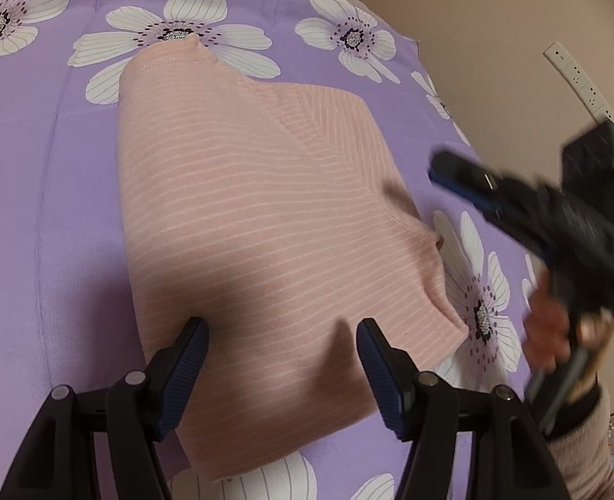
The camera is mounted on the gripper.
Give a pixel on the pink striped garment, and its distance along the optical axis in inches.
(257, 236), 4.8 inches
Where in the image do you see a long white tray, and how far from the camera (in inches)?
not in frame
